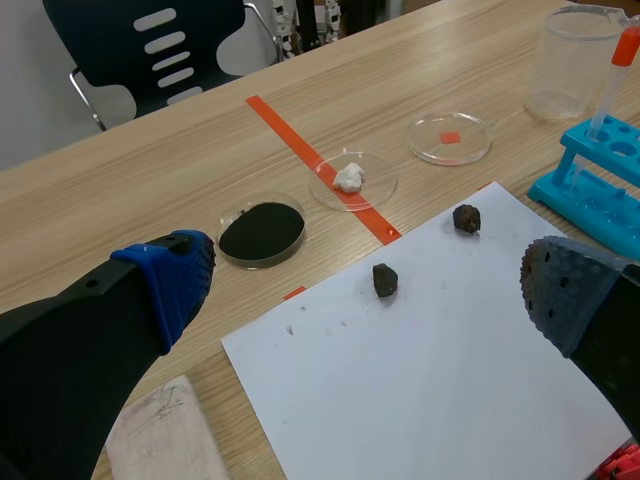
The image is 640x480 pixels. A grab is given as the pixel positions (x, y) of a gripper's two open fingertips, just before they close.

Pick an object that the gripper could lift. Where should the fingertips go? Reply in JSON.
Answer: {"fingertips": [[359, 283], [410, 285]]}

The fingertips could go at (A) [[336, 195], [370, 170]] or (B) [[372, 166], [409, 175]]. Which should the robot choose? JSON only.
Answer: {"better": "A", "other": "misses"}

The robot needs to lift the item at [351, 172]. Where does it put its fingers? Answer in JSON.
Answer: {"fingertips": [[334, 172], [370, 190]]}

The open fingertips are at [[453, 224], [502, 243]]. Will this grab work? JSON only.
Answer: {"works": false, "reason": "finger_hits_object"}

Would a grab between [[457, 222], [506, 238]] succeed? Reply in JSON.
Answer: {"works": false, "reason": "finger_hits_object"}

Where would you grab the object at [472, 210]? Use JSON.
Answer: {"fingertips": [[433, 213], [499, 232]]}

